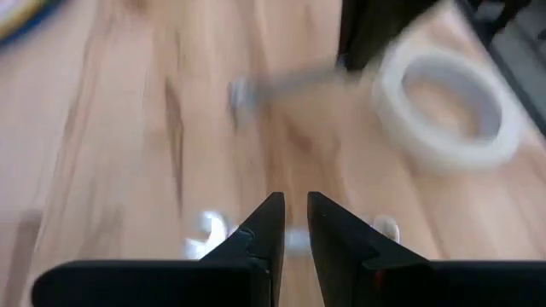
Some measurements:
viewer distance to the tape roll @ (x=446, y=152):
18.7 centimeters
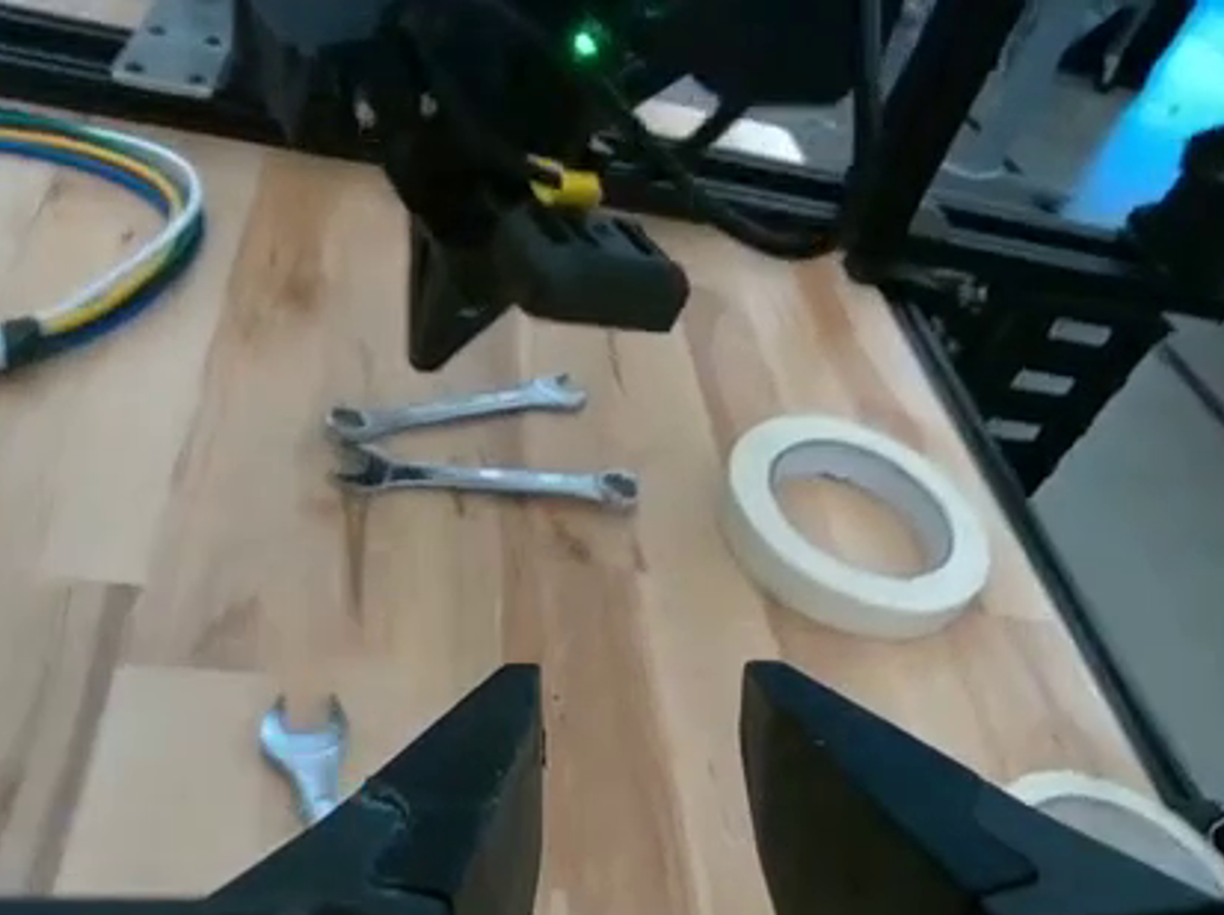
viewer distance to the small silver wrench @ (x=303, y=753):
27.8 centimeters
